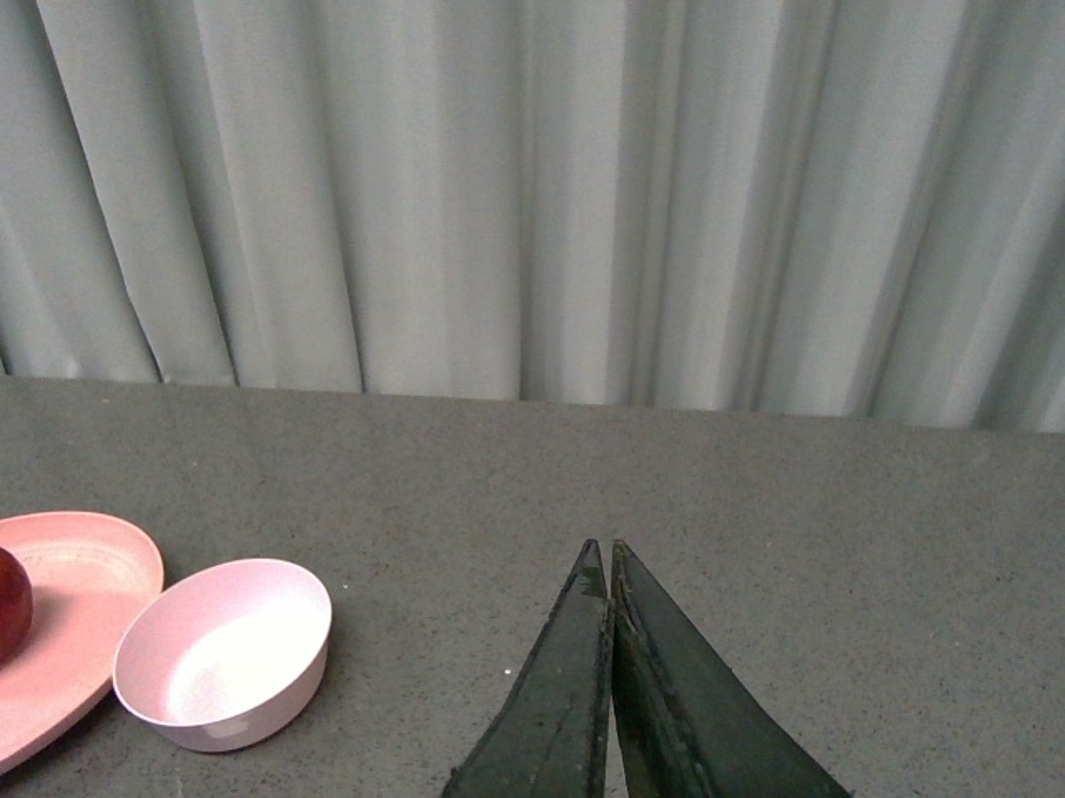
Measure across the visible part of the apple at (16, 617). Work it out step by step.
Real size ≈ 5.6 cm
Edge pixels: (16, 561), (16, 649)
Size in the image = 649 - 561 = 88 px
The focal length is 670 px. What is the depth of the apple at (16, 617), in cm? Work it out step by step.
Distance from the camera = focal length × real size / size in the image = 670 × 5.6 / 88 = 42.6 cm
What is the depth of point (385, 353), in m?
0.720
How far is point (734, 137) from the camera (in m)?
0.596
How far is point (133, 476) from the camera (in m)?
0.605
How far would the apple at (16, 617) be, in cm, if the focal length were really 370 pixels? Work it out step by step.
Distance from the camera = focal length × real size / size in the image = 370 × 5.6 / 88 = 23.5 cm
